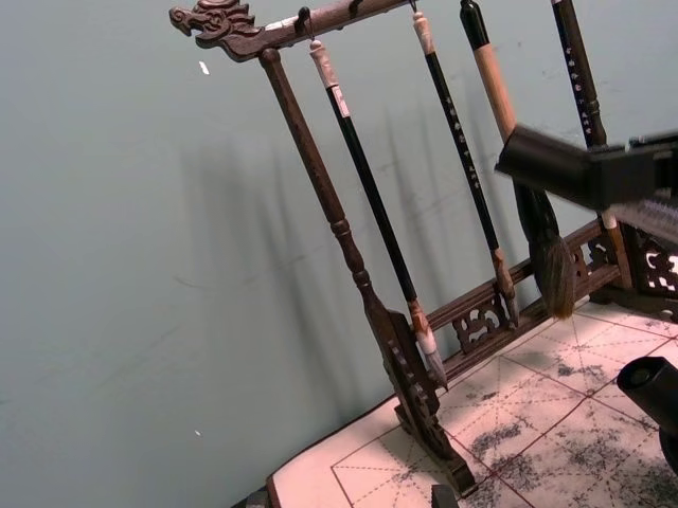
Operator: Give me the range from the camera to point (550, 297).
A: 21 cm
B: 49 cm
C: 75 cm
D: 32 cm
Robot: D: 32 cm
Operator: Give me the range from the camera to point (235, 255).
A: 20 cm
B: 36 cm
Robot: B: 36 cm
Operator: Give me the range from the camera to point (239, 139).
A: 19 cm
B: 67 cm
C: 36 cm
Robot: C: 36 cm
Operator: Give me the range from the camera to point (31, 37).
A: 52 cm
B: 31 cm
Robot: B: 31 cm
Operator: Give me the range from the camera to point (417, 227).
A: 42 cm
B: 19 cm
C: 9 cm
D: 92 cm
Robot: A: 42 cm
